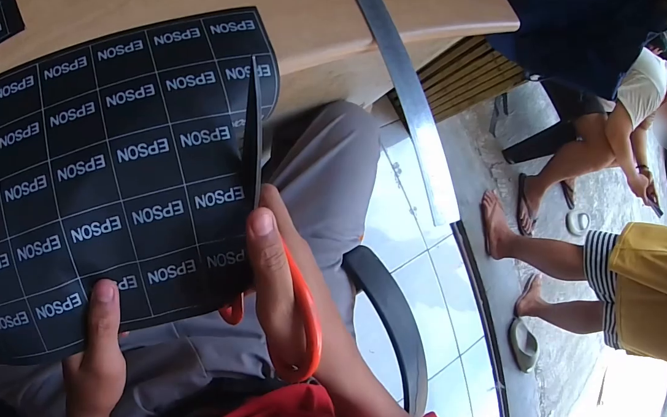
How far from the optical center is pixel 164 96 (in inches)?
8.43

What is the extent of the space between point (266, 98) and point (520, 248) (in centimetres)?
126.5

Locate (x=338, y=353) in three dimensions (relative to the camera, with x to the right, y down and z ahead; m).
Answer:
(0.006, 0.097, 0.246)

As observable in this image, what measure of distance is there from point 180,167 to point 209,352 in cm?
23.5

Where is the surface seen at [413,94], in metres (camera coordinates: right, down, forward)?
(0.069, -0.092, 0.294)

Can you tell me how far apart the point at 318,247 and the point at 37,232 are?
32.7 cm

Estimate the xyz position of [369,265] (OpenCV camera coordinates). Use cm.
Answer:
(4.9, 7.3, 49.6)

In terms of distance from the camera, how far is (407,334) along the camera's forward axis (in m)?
0.463

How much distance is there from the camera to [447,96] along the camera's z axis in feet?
3.201

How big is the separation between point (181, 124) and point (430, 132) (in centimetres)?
18.8

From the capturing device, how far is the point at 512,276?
4.518ft

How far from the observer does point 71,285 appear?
18.5cm

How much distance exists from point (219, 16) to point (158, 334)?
35.2 cm

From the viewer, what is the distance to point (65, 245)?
0.181m

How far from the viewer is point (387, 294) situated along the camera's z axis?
0.482m

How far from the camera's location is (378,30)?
11.48 inches

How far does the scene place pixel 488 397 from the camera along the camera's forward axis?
4.092 ft
